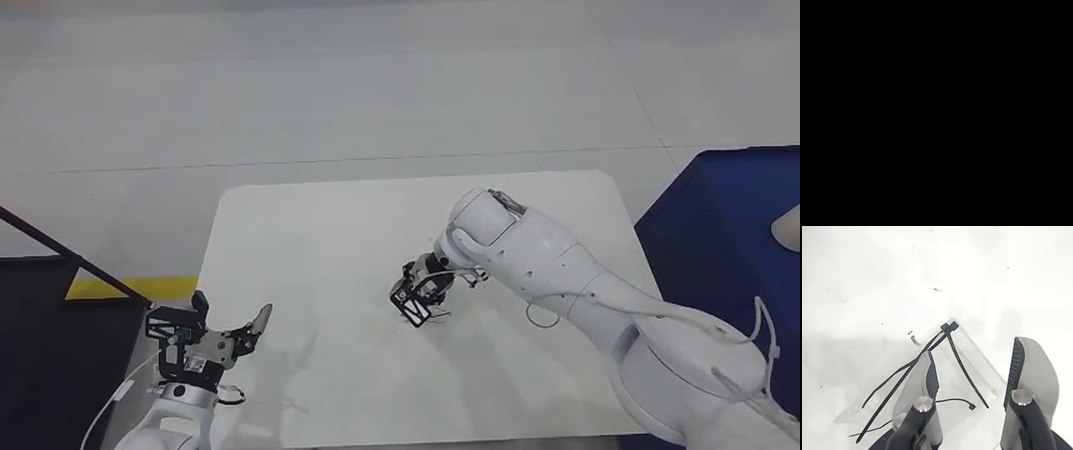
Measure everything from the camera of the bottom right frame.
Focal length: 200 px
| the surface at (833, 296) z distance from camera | 161mm. |
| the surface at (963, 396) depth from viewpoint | 179mm. |
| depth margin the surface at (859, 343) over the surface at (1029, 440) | 106mm. |
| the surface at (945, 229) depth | 162mm. |
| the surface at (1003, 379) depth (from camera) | 181mm. |
